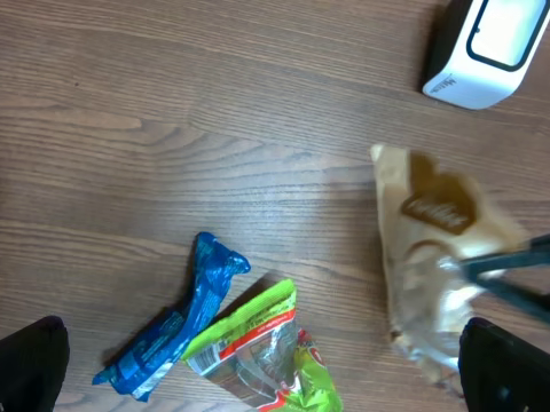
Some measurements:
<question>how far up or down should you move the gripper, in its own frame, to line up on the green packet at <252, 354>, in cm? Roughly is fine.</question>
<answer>down 20</answer>
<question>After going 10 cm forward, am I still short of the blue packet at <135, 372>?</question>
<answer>Yes</answer>
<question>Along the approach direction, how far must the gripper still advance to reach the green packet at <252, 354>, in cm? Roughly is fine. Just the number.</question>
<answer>18</answer>
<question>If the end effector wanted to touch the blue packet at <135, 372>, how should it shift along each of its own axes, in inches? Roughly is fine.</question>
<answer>left 4, down 9, forward 7</answer>
